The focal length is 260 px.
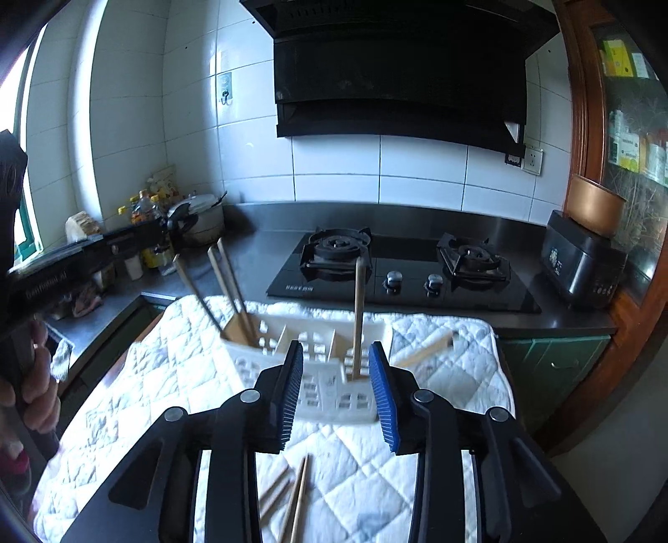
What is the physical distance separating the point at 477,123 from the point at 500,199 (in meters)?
0.322

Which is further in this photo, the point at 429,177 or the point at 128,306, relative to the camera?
the point at 429,177

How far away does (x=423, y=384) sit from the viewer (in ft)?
1.212

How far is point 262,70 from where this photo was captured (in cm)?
70.4

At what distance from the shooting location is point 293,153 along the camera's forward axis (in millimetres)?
883

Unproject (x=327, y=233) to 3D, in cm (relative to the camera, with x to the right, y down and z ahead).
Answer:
(-1.7, -17.0, 84.1)

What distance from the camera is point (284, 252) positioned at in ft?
2.800

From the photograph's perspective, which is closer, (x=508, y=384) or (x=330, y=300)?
(x=508, y=384)

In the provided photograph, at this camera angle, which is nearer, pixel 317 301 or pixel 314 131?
pixel 317 301

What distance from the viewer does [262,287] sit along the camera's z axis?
2.194 feet

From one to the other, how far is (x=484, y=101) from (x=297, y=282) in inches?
33.58

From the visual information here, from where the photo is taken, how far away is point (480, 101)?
57.9 cm

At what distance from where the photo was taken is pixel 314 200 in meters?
0.968

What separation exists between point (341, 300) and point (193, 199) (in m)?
0.717

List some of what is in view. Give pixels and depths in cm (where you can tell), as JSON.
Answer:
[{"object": "black appliance", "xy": [580, 267]}, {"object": "white slotted utensil caddy", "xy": [317, 376], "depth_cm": 26.3}, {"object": "black gas hob", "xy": [401, 272]}, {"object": "white quilted mat", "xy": [167, 376], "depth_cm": 37.6}, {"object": "pot", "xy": [200, 215], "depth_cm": 84.9}]

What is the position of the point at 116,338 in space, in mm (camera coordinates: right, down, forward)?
(-644, 162, 552)

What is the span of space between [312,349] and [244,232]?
843 millimetres

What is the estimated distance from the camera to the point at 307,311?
1.768 ft
